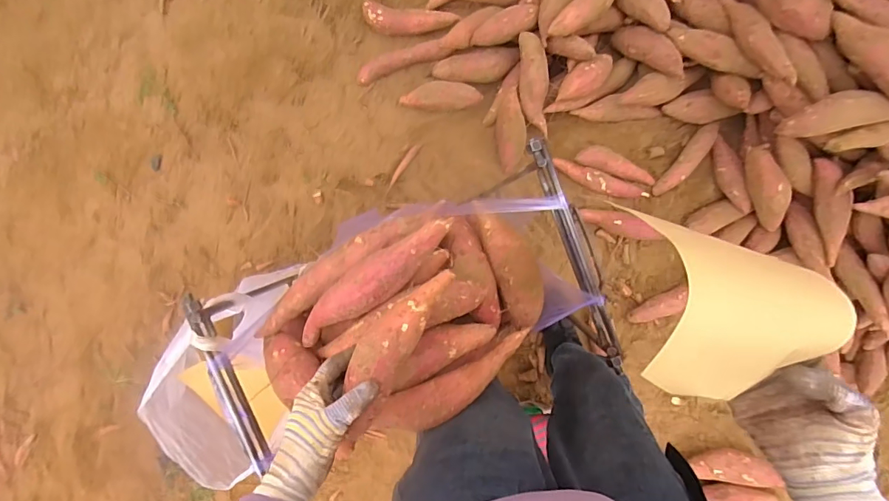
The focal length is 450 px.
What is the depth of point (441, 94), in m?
1.107
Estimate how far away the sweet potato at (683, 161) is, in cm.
116.1
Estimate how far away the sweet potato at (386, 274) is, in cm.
55.0
